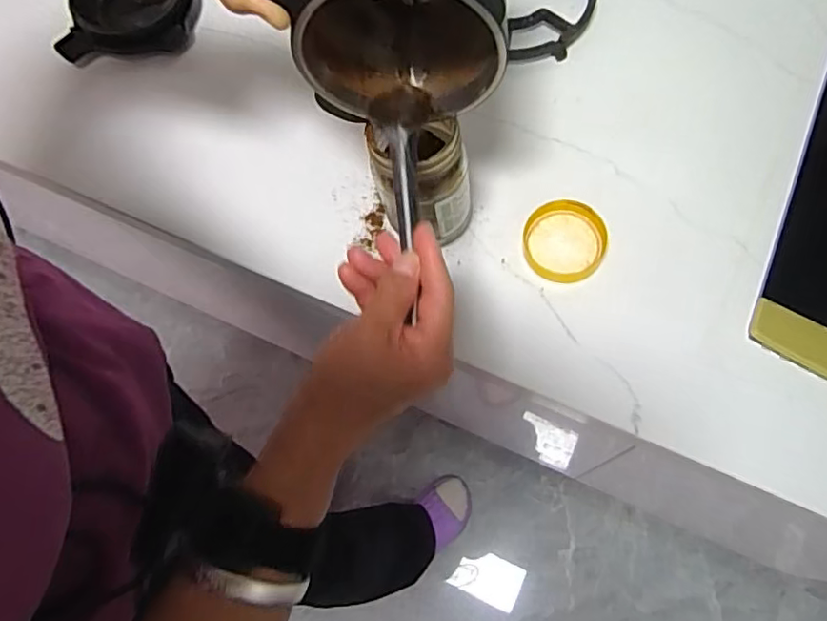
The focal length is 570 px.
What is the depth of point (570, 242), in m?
0.490
